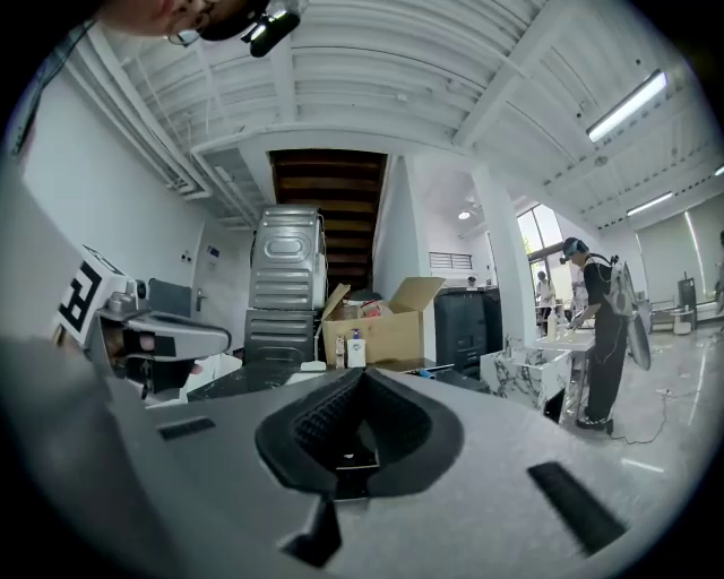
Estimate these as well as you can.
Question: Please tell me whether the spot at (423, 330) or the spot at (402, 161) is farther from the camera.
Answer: The farther one is the spot at (402, 161).

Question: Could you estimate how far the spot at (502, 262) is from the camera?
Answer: Maybe 132 cm.

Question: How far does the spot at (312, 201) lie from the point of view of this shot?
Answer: Roughly 198 cm from the viewpoint.

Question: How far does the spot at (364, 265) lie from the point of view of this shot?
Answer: Estimated at 285 cm.

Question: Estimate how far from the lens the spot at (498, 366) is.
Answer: Close to 82 cm.

